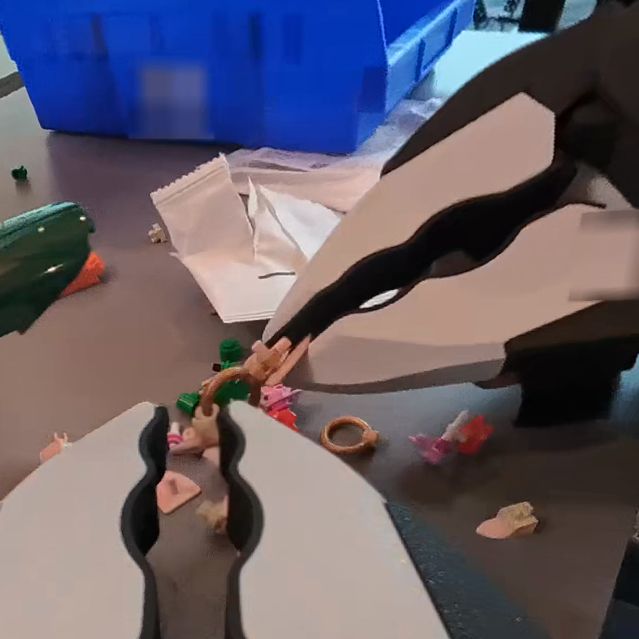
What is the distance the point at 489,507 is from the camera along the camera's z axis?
199 millimetres

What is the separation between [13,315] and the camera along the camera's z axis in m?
0.116

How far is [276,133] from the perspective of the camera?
416 mm

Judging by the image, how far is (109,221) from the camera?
360 mm

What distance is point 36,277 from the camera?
11.8 cm

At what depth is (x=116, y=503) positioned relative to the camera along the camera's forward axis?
8.6 cm

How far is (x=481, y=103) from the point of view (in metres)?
0.184

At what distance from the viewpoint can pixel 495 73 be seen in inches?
7.39
